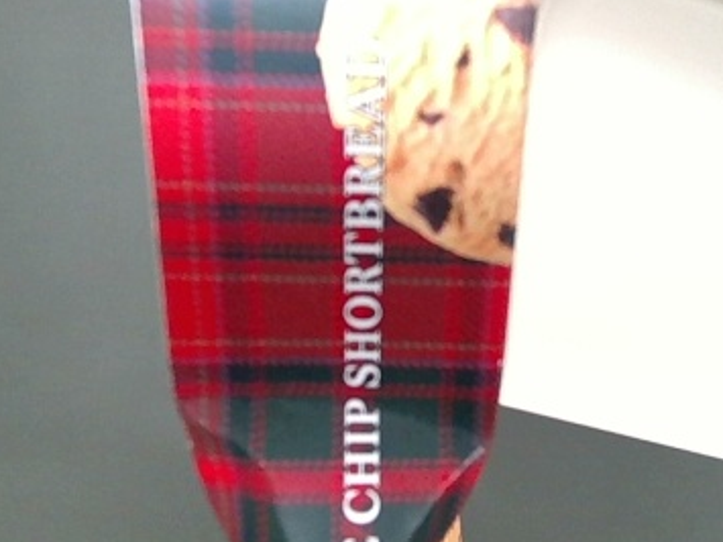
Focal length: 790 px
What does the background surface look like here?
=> A plain, dark grey surface
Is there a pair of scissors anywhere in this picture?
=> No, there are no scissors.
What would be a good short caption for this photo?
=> A red tartan package of chip shortbread lies beside a plain white object.
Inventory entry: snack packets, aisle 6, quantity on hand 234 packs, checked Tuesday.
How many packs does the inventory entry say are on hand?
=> 234 packs
Say how much deeper the surface at <39, 384> sits than the surface at <318, 422>. Measure in metres. Leave out the unit.
=> 0.382
